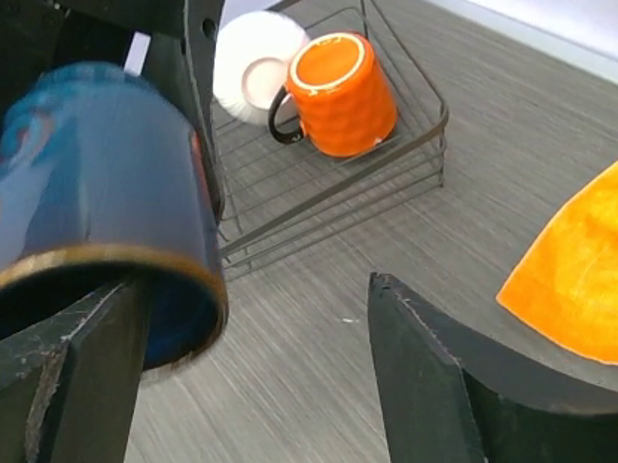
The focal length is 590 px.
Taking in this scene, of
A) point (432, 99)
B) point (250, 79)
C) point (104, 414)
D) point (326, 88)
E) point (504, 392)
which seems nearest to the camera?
point (504, 392)

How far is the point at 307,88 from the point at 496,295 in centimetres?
23.6

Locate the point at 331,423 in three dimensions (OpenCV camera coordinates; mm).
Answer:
(17, 150, 461)

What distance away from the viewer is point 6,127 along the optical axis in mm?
148

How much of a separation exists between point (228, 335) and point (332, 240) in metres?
0.13

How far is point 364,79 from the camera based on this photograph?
20.10 inches

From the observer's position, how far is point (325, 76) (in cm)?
51.8

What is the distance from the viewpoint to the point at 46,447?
0.08 meters

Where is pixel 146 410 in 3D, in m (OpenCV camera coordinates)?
(-0.146, 0.161, 0.519)

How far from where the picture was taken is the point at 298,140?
59.6 centimetres

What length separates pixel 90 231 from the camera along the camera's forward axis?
0.393 feet

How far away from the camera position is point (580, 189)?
50.1cm

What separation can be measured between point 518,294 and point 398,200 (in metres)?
0.15

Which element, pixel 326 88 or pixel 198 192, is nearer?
pixel 198 192

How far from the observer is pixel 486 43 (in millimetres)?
626

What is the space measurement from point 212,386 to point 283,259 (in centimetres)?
13.4

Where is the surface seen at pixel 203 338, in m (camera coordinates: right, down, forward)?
(-0.027, 0.028, 0.149)

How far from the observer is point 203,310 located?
148 millimetres

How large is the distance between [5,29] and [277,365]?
0.37 metres

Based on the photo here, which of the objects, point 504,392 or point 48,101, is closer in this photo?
point 504,392

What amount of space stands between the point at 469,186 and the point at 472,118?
0.08 metres

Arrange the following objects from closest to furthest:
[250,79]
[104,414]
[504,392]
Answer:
[504,392]
[104,414]
[250,79]
